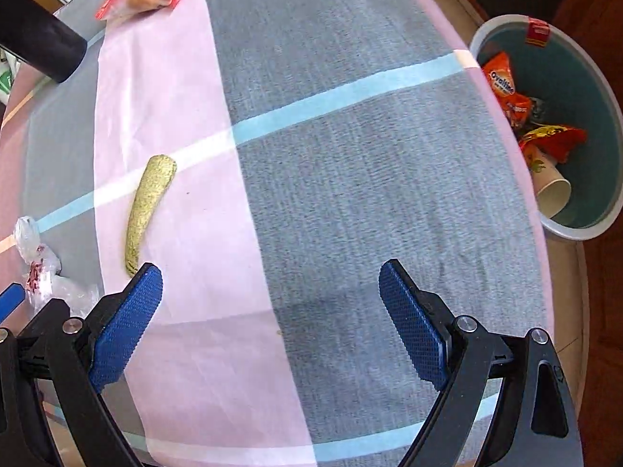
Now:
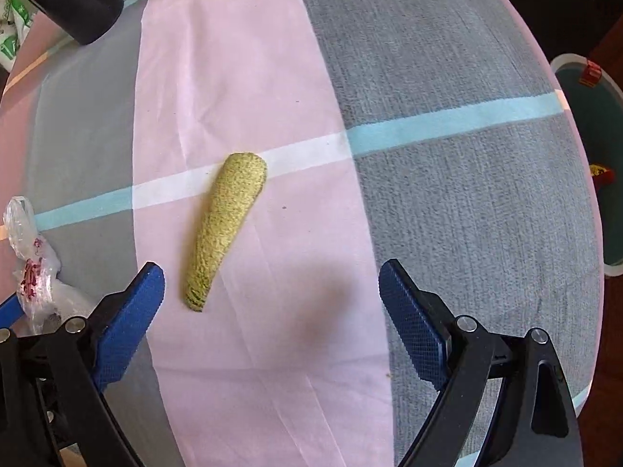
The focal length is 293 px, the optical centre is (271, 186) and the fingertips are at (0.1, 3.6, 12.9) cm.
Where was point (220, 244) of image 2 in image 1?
[140, 223]
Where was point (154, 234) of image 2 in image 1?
[107, 225]
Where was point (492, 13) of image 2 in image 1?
out of view
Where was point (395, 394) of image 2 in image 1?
[289, 352]
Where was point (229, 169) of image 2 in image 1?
[148, 168]
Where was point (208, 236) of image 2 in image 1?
[134, 218]
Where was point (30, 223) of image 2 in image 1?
[34, 235]
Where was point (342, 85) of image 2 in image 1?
[231, 90]
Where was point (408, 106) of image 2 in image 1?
[285, 96]
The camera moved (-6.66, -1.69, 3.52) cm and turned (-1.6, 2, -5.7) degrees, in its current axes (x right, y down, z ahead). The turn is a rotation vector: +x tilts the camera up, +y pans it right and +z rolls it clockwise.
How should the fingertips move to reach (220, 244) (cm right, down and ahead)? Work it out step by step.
In image 1: (140, 223)
Lens distortion: too large to triangulate
Depth ≈ 13.6 cm
Right of the camera = (x - centre x) · depth / focal length = (220 - 271) · 13.6 / 293 = -2.4 cm
Down from the camera = (y - centre y) · depth / focal length = (244 - 186) · 13.6 / 293 = 2.7 cm
From the fingertips = (right, down, depth) - fingertips = (-2.4, 2.7, 13.6) - (0.1, 3.6, 12.9) = (-2.5, -0.9, 0.7) cm
If I closed now, would that point be between the fingertips? maybe
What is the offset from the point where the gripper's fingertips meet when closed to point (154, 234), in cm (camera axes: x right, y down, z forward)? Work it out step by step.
In image 1: (107, 225)
Lens distortion: too large to triangulate
Depth ≈ 16.1 cm
Right of the camera ≈ -6.9 cm
Down from the camera ≈ 2.9 cm
From the fingertips = (right, down, depth) - fingertips = (-6.9, 2.9, 16.1) - (0.1, 3.6, 12.9) = (-7.0, -0.7, 3.2) cm
If I closed now, would that point be between the fingertips? no
